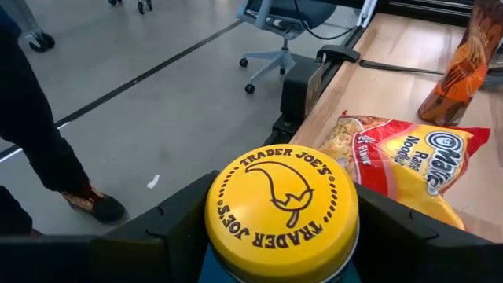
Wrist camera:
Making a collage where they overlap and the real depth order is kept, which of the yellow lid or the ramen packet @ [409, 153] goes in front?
the yellow lid
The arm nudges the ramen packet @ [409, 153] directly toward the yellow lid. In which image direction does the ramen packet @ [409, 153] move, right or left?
left
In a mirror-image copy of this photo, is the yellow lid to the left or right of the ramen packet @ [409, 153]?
right
